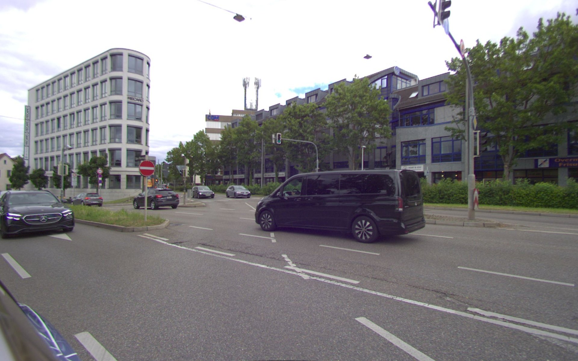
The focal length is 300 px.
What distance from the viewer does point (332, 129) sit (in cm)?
3729

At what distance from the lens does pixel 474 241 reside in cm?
758

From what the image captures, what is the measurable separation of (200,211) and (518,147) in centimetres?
2466

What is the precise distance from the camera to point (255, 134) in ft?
171

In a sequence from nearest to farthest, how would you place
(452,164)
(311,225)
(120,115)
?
(311,225) < (452,164) < (120,115)

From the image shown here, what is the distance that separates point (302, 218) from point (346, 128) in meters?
29.0

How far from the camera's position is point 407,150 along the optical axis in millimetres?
35577

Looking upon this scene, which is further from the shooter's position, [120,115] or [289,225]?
[120,115]

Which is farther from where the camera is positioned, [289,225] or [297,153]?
[297,153]

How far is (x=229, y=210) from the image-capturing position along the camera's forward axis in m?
20.0

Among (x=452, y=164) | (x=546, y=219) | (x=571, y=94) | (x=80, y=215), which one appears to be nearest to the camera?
(x=546, y=219)

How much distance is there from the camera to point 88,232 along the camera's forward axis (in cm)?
1036

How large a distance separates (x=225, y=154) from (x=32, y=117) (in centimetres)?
4048

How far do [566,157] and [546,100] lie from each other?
5142 mm

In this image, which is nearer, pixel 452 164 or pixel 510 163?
pixel 510 163

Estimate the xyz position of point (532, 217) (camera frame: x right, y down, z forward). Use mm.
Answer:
(10228, 1533, 12402)

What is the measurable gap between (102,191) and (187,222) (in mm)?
38891

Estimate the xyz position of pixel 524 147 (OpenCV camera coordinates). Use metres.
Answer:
(18.61, -2.43, 23.26)

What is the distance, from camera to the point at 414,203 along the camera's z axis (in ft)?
22.0

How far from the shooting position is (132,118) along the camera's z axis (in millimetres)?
49775

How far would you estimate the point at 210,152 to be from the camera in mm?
67283

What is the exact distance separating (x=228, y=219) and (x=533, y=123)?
24943mm

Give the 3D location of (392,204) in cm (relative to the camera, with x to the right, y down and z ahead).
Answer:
(254, 56, 706)
